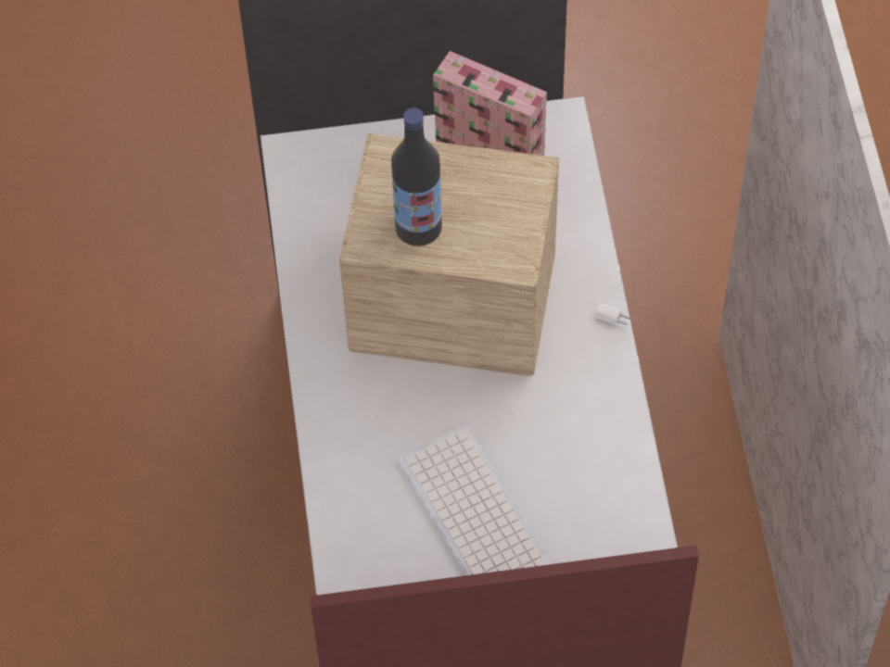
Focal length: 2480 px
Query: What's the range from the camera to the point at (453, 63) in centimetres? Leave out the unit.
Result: 417
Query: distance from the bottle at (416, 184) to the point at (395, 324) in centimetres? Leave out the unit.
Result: 35
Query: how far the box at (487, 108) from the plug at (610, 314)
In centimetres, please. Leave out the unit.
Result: 41
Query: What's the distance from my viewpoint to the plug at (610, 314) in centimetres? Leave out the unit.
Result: 422
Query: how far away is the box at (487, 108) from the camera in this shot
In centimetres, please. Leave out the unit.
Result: 416
